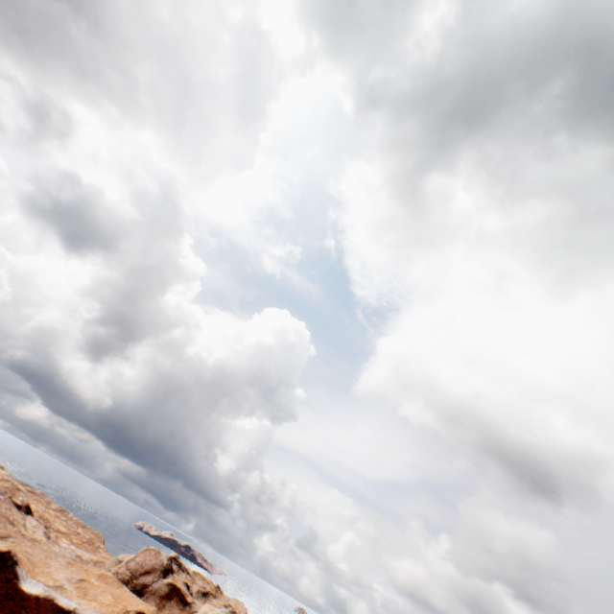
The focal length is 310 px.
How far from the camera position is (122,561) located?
4072 cm

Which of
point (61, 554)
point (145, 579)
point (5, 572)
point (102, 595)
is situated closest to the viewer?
point (5, 572)

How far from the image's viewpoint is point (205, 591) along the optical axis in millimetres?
51031

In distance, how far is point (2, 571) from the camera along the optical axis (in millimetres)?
19172

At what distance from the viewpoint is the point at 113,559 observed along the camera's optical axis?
41375 mm

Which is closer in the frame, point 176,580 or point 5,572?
point 5,572

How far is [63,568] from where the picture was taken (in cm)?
2556

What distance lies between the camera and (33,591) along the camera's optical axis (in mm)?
19391

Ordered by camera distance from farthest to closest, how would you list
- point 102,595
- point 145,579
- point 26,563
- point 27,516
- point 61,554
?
1. point 145,579
2. point 27,516
3. point 61,554
4. point 102,595
5. point 26,563

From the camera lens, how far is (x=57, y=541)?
31.3 meters

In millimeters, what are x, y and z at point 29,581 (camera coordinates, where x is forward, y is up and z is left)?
(19781, -17710, 17896)

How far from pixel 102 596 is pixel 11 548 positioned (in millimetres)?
8841

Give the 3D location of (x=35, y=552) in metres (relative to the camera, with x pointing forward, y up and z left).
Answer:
(25.84, -20.63, 22.82)

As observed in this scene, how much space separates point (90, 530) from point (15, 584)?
40511mm

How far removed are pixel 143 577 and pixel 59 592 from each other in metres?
21.9

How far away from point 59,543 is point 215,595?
33931 mm

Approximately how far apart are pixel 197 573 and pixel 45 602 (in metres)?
45.6

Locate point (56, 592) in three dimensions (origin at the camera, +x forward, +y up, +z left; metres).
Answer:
(21.19, -19.70, 17.31)

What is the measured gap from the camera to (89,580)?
25156 millimetres

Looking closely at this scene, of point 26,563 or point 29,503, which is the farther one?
point 29,503

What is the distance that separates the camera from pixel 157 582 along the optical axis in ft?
124

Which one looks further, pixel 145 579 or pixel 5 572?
pixel 145 579

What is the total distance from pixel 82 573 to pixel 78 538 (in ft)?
89.3
